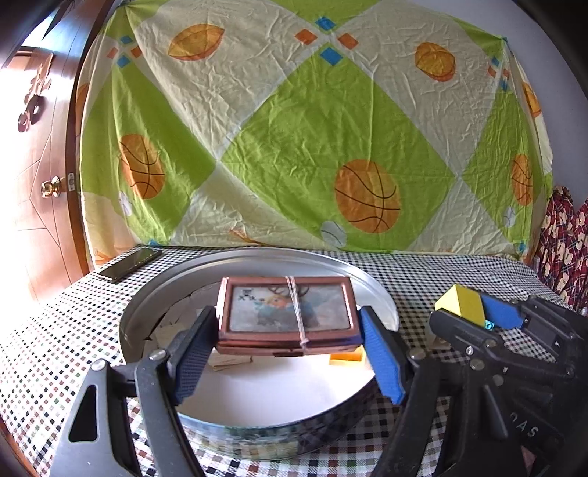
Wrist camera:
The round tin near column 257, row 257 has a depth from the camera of 13.0 inches.
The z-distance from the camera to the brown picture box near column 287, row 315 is 4.2 inches.
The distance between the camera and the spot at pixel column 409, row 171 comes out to 16.1 inches.
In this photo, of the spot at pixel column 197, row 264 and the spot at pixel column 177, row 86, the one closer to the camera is the spot at pixel column 197, row 264.
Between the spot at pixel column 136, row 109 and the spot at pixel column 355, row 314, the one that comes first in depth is the spot at pixel column 355, row 314.
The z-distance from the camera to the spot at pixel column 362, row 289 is 10.3 inches.
